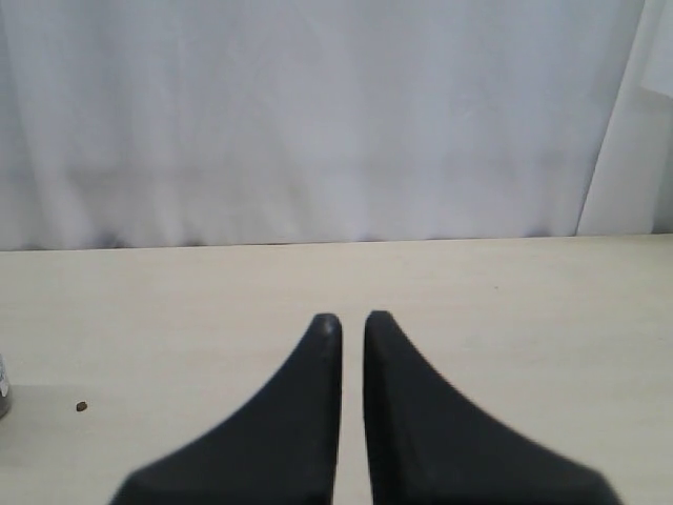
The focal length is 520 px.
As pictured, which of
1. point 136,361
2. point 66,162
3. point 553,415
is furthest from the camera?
point 66,162

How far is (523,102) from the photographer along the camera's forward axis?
0.631m

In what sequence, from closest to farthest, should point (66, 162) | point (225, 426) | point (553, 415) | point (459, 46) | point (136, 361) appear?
point (225, 426) < point (553, 415) < point (136, 361) < point (459, 46) < point (66, 162)

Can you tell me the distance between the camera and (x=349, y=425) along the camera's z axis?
0.403 m

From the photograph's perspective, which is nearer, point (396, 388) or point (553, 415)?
point (396, 388)

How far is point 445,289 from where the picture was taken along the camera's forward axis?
58.9 centimetres

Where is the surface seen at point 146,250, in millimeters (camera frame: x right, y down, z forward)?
(-256, 26, 706)

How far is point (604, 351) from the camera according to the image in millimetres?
479

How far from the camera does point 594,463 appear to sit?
1.191 feet

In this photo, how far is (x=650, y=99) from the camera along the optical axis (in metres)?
0.631

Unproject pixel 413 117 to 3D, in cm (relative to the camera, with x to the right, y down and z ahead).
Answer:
(9.6, -14.0, 63.6)

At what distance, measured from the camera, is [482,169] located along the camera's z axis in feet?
2.195

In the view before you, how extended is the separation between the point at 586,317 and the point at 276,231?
389mm

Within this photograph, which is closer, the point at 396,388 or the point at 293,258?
the point at 396,388

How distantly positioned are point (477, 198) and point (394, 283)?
0.179 meters

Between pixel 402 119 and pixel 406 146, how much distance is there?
0.117 feet

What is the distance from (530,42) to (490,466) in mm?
629

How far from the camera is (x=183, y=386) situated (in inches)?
17.57

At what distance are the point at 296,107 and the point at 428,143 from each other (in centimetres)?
17.1

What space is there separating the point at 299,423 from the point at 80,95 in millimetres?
656

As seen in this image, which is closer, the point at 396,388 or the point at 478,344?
the point at 396,388

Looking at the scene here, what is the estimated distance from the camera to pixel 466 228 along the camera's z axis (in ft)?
2.322

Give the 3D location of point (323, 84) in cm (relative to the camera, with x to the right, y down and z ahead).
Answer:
(-1.4, -17.5, 61.7)
